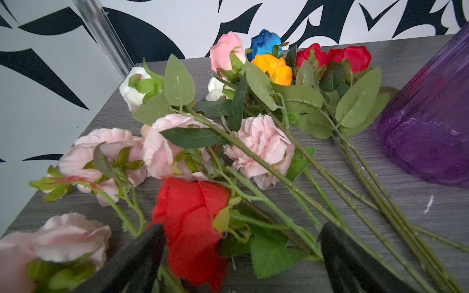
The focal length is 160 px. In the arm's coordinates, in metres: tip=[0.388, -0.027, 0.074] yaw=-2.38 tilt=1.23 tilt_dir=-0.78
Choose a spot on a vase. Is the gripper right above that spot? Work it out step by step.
Vase: at (424, 121)
Spot straight below the gripper: (242, 246)
Error right in the picture ≈ 0.166 m
Error up in the picture ≈ 0.084 m
Picture right, in the arm's axes = (cos(yaw), sin(yaw)) = (cos(-2.38), sin(-2.38)) = (-0.724, -0.690)
Picture up, in the arm's axes = (-sin(yaw), cos(yaw)) = (0.690, -0.724)
Move = error right * picture right + error up * picture up = 0.166 * (-0.724, -0.690) + 0.084 * (0.690, -0.724) = (-0.062, -0.175) m
Target = tip + move = (0.388, -0.027) + (-0.062, -0.175) = (0.326, -0.202) m
Length of the move = sqrt((-0.062)^2 + (-0.175)^2) = 0.186 m
Lined up (within 0.02 m)? 0.186 >= 0.02, so no
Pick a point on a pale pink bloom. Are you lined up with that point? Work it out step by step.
Pale pink bloom: at (262, 137)
Spot straight below the gripper: (242, 246)
Error right in the picture ≈ 0.021 m
Error up in the picture ≈ 0.073 m
Picture right, in the arm's axes = (cos(yaw), sin(yaw)) = (cos(-2.38), sin(-2.38)) = (-0.724, -0.690)
Picture up, in the arm's axes = (-sin(yaw), cos(yaw)) = (0.690, -0.724)
Move = error right * picture right + error up * picture up = 0.021 * (-0.724, -0.690) + 0.073 * (0.690, -0.724) = (0.035, -0.067) m
Target = tip + move = (0.388, -0.027) + (0.035, -0.067) = (0.423, -0.094) m
Length of the move = sqrt(0.035^2 + (-0.067)^2) = 0.076 m
Lined up (within 0.02 m)? 0.076 >= 0.02, so no
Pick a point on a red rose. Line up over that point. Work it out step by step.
Red rose: at (357, 54)
Spot straight below the gripper: (242, 246)
Error right in the picture ≈ 0.171 m
Error up in the picture ≈ 0.218 m
Picture right, in the arm's axes = (cos(yaw), sin(yaw)) = (cos(-2.38), sin(-2.38)) = (-0.724, -0.690)
Picture up, in the arm's axes = (-sin(yaw), cos(yaw)) = (0.690, -0.724)
Move = error right * picture right + error up * picture up = 0.171 * (-0.724, -0.690) + 0.218 * (0.690, -0.724) = (0.027, -0.276) m
Target = tip + move = (0.388, -0.027) + (0.027, -0.276) = (0.415, -0.303) m
Length of the move = sqrt(0.027^2 + (-0.276)^2) = 0.277 m
Lined up before moving (within 0.02 m)? 0.277 >= 0.02, so no
